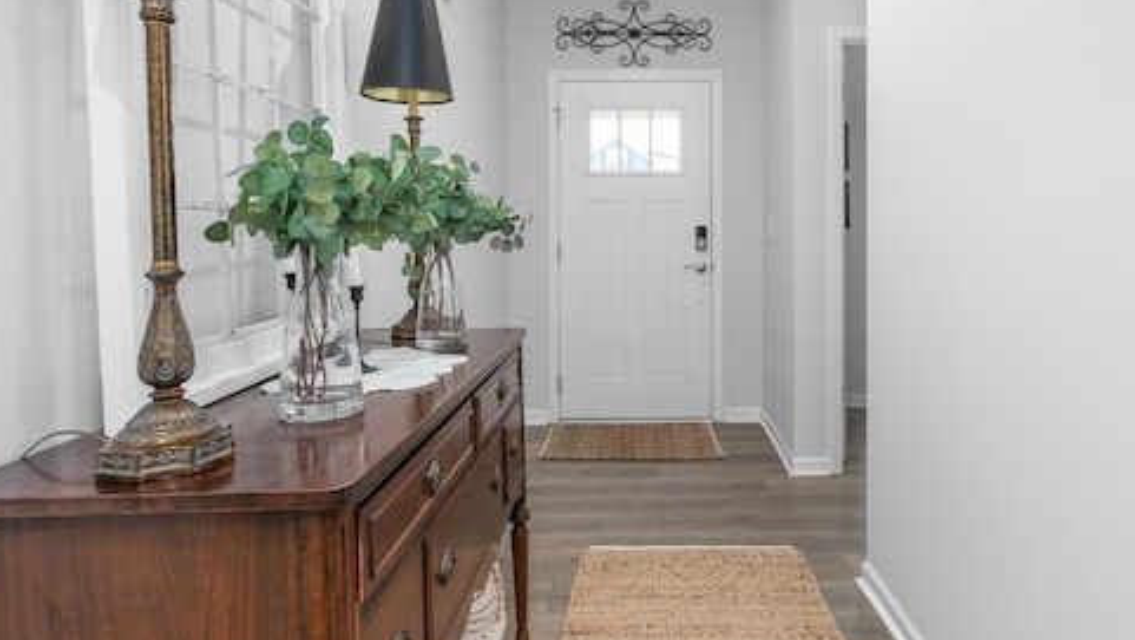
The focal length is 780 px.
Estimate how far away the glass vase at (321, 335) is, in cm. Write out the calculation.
Edge pixels: (313, 248), (313, 424)
True size ≈ 25.1 cm
Size in the image = 424 − 248 = 176 px
Depth = focal length × true size / size in the image = 780 × 25.1 / 176 = 111.2 cm
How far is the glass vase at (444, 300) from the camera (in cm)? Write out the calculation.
Edge pixels: (441, 248), (441, 354)
True size ≈ 23.5 cm
Size in the image = 354 − 248 = 106 px
Depth = focal length × true size / size in the image = 780 × 23.5 / 106 = 172.9 cm
